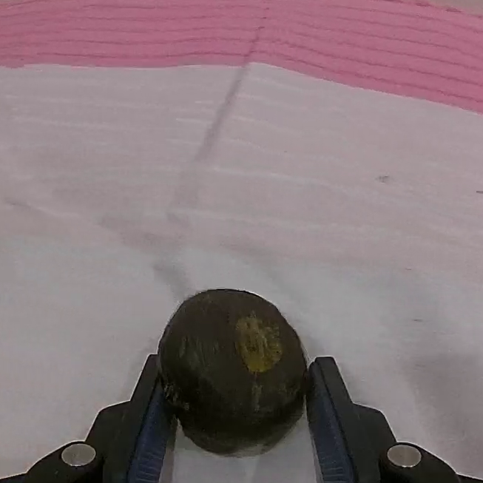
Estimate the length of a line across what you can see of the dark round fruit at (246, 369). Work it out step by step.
Actual size ~ 3.6 cm
Opposite edges: (161, 378), (307, 364)
Size in pixels = sqrt((307 - 161)**2 + (378 - 364)**2) = 147 px
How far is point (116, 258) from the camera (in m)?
0.15
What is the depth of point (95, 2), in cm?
31.1
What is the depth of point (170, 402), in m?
0.11
